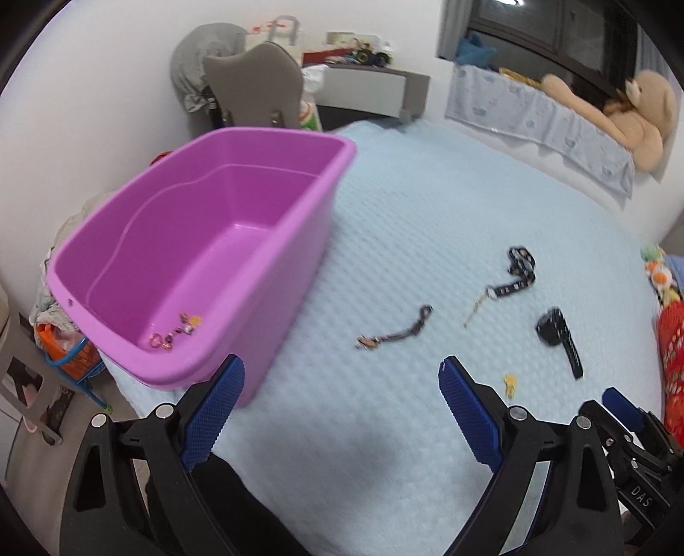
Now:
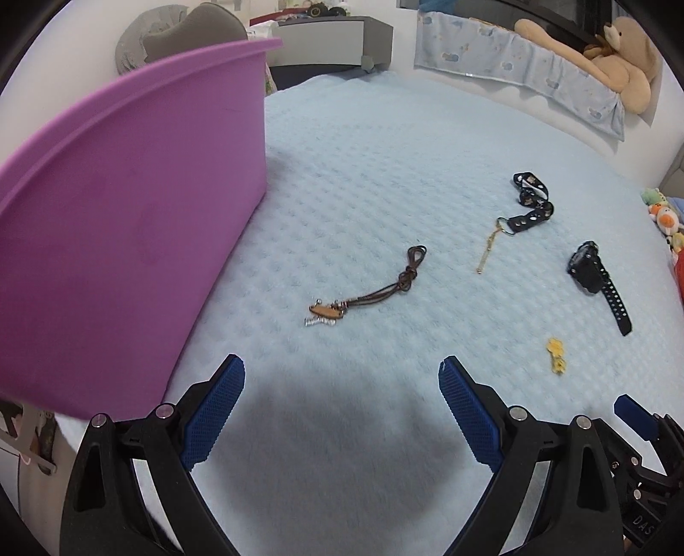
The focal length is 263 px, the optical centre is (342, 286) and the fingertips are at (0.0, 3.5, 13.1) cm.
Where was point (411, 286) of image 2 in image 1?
[420, 331]
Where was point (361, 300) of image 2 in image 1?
[388, 337]
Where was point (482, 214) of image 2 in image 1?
[476, 282]
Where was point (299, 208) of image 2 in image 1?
[351, 267]
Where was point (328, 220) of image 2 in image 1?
[370, 280]
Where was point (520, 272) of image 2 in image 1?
[495, 328]
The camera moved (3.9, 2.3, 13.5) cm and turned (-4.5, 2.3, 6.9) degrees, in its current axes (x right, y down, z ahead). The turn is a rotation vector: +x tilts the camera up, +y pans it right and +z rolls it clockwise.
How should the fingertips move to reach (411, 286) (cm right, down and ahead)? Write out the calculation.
Same point in image 1: (420, 331)
Lens distortion: too large to triangulate
Depth ≈ 21.7 cm
Right of the camera ≈ 5.9 cm
Down from the camera ≈ 0.0 cm
From the fingertips = (right, down, depth) − fingertips = (5.9, 0.0, 21.7) − (0.0, 3.5, 13.1) = (5.9, -3.5, 8.6) cm
Between the fingers? no
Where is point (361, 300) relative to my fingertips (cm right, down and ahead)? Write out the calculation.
Same point in image 1: (388, 337)
Lens distortion: too large to triangulate
Depth ≈ 20.4 cm
Right of the camera = (x − centre x) × depth ÷ focal length = (361 − 342) × 20.4 ÷ 263 = 1.5 cm
Down from the camera = (y − centre y) × depth ÷ focal length = (300 − 286) × 20.4 ÷ 263 = 1.1 cm
From the fingertips = (right, down, depth) − fingertips = (1.5, 1.1, 20.4) − (0.0, 3.5, 13.1) = (1.5, -2.4, 7.3) cm
Between the fingers? no
